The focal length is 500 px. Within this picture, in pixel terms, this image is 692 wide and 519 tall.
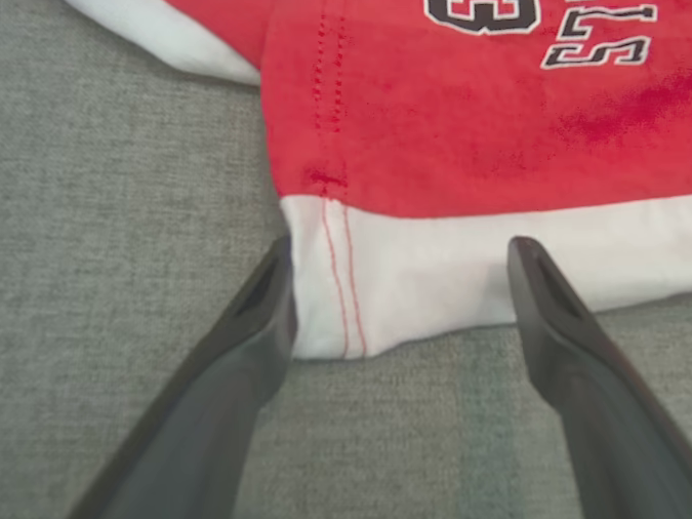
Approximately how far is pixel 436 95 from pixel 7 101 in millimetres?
98

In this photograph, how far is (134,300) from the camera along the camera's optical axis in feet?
0.343

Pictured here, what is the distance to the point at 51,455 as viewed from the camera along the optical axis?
95 mm

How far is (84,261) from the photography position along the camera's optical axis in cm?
10.6

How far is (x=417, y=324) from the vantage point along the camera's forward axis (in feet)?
0.354

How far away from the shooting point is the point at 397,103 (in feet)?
0.374

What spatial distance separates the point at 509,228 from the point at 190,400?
78 millimetres

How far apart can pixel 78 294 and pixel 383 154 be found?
0.070 metres

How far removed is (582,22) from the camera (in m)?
0.121

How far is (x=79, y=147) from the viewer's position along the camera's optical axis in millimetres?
114

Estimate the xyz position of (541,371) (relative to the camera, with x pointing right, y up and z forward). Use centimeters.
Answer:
(3.3, -1.9, 8.3)

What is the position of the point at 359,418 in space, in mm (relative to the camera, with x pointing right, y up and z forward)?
(3, -32, 103)

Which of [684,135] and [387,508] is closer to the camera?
[387,508]

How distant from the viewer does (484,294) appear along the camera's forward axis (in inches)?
4.35

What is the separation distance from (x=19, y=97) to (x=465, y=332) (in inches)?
4.52

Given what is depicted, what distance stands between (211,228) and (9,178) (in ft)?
0.142

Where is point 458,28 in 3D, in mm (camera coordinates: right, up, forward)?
(28, 59, 120)

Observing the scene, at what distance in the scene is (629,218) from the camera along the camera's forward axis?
116 mm

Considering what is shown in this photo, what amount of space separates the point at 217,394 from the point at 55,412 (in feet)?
0.139

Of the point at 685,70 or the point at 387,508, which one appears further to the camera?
the point at 685,70
